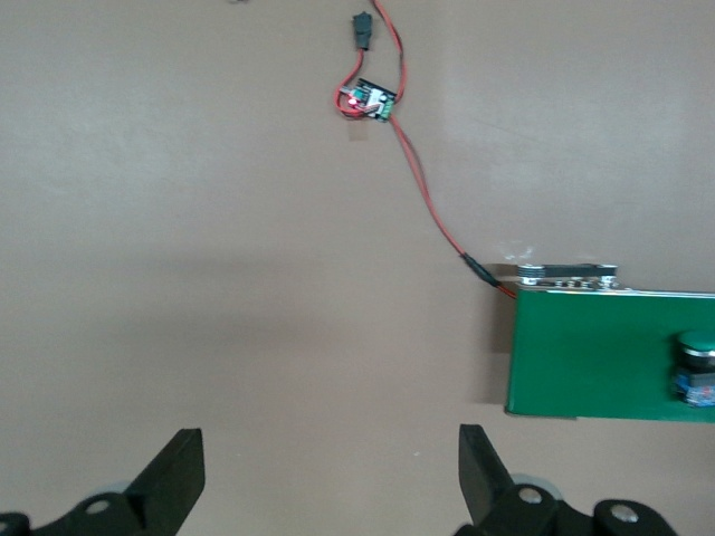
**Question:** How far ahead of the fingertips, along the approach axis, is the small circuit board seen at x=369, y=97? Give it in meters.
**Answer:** 0.362 m

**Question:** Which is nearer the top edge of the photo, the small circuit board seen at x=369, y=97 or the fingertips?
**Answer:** the small circuit board seen at x=369, y=97

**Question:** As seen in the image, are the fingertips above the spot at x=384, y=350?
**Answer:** no

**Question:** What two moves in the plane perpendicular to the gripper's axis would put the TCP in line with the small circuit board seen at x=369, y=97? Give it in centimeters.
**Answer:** right by 1.9 cm, up by 23.6 cm

